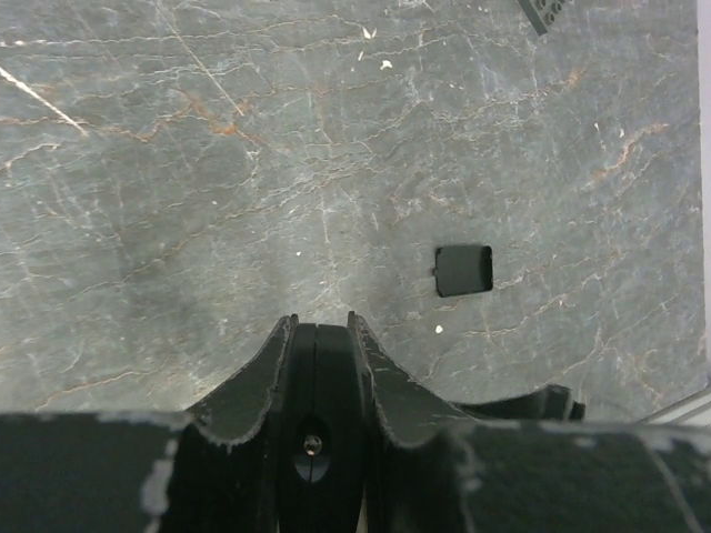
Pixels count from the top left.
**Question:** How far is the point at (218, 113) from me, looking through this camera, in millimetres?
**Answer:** Somewhere near 280 mm.

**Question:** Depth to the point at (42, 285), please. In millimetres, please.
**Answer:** Somewhere near 231 mm.

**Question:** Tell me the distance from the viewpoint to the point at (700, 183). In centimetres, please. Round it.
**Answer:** It's 63 cm away.

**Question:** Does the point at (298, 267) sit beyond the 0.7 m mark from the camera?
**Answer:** No

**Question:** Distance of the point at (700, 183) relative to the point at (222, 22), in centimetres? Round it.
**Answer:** 62 cm

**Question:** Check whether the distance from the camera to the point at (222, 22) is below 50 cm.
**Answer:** Yes

